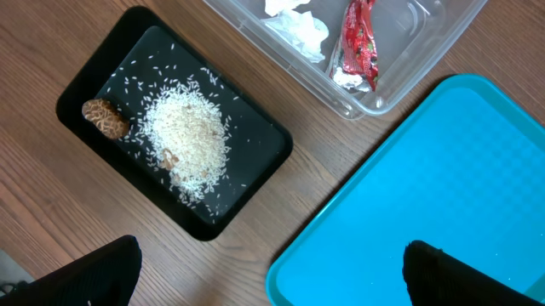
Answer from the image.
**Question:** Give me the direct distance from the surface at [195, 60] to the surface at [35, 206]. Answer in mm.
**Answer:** 324

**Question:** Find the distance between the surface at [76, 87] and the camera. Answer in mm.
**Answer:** 359

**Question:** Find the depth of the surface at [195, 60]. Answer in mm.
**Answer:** 376

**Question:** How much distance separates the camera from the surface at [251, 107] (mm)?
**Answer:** 378

